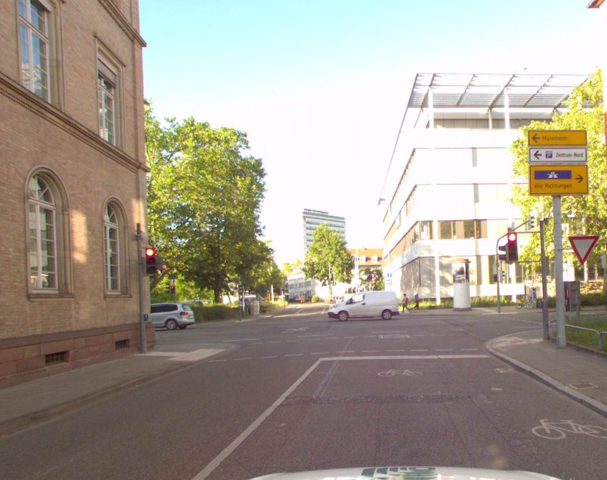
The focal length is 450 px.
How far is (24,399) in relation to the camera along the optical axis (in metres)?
8.51

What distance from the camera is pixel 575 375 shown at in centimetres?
703

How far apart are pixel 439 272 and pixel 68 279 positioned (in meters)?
34.8

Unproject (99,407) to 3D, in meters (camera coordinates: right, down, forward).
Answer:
(-3.24, 2.75, 7.99)

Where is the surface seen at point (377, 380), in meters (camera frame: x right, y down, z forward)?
(1.38, 2.51, 7.89)

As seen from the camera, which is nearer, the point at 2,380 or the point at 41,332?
the point at 2,380

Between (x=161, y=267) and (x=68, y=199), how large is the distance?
3557mm

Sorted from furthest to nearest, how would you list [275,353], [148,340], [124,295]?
[148,340]
[124,295]
[275,353]

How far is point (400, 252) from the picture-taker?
63.2m

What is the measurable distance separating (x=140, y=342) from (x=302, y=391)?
9299 millimetres

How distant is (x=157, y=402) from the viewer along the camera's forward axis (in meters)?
7.91

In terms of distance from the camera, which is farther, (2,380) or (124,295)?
(124,295)

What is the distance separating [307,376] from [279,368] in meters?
1.61

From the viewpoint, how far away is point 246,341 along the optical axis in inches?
704

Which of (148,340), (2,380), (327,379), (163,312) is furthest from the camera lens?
(163,312)

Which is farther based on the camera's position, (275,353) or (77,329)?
(275,353)

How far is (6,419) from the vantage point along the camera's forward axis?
701cm

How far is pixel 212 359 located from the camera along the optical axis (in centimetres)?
1337

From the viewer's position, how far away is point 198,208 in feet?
107

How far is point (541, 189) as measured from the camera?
34.0 feet

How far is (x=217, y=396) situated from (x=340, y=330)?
12.2 metres

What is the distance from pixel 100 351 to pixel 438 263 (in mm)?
33856

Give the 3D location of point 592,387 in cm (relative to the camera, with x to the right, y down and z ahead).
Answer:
(449, 222, 611)
